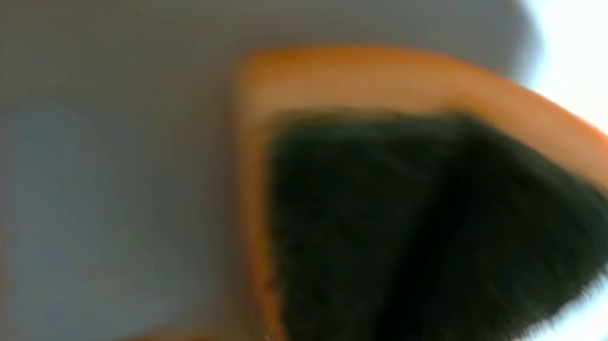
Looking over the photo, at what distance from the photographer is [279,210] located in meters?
0.091

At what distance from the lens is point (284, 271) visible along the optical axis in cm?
9.2

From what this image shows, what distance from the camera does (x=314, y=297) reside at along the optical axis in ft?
0.298

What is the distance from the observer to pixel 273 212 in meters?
0.091

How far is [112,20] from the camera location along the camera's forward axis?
7.1cm

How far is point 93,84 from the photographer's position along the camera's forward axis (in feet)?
0.234

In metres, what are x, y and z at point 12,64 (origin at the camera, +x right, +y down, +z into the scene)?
(-0.037, -0.013, 0.068)

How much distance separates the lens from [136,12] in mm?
72

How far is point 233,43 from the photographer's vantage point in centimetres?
7.8

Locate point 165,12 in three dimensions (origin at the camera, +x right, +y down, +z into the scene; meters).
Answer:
(-0.019, -0.022, 0.073)

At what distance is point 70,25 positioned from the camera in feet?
0.228
